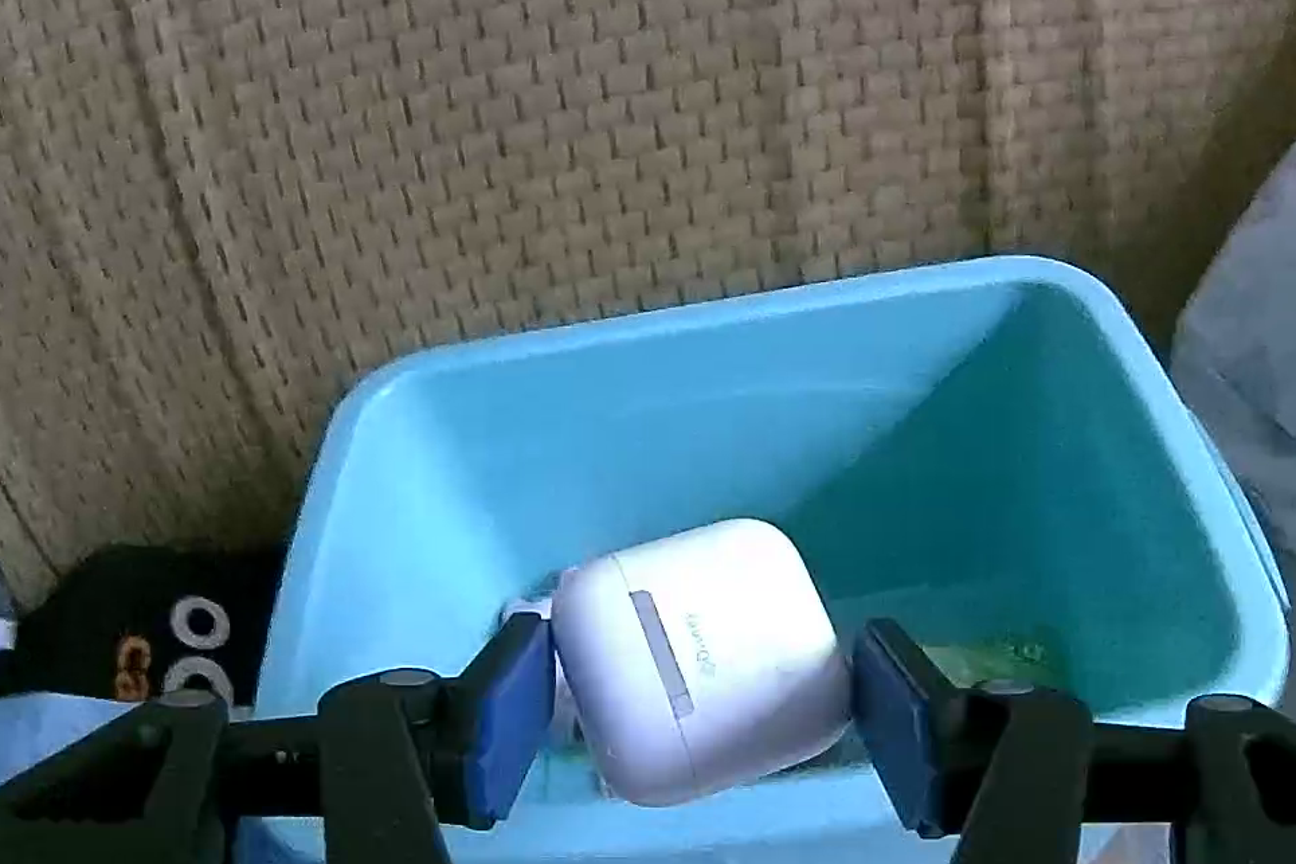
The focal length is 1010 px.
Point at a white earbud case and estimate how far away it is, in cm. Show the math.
Location: (699, 657)
Endpoints: (574, 705), (830, 616)
Size in pixels = sqrt((830 - 574)**2 + (705 - 616)**2) = 271 px
Physical size ~ 3.8 cm
Distance from the camera = focal length * physical size / size in pixels = 1010 * 3.8 / 271 = 14.2 cm
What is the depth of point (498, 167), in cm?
39.5
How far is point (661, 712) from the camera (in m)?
0.13
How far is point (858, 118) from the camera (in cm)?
40.5
